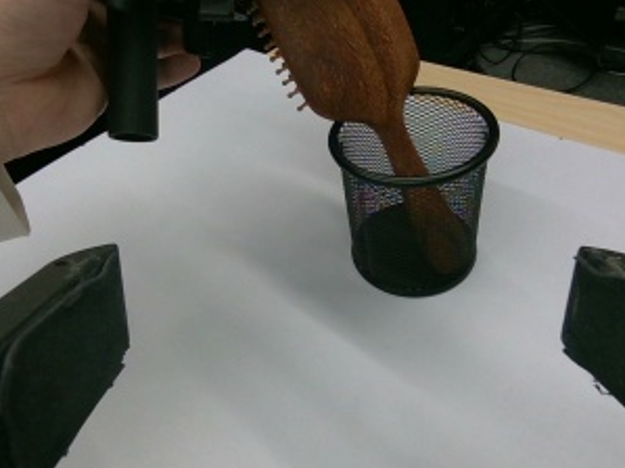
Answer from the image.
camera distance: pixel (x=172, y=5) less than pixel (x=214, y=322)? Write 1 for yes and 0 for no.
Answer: 1
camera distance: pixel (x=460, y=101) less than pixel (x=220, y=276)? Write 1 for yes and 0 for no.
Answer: 1
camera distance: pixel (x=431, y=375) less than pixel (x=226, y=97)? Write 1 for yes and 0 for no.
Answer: 1
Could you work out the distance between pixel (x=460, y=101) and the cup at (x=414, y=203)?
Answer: 76 mm
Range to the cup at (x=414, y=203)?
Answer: 232 mm
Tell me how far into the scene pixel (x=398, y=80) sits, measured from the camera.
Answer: 248 mm
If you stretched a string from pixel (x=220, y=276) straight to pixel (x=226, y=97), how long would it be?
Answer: 261 mm
